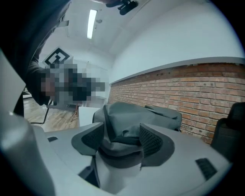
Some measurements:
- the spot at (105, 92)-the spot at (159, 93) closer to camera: spot at (159, 93)
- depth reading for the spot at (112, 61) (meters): 2.90
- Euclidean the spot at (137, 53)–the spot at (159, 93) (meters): 1.21
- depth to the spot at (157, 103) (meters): 0.78
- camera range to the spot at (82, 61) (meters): 2.27
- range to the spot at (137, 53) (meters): 1.32
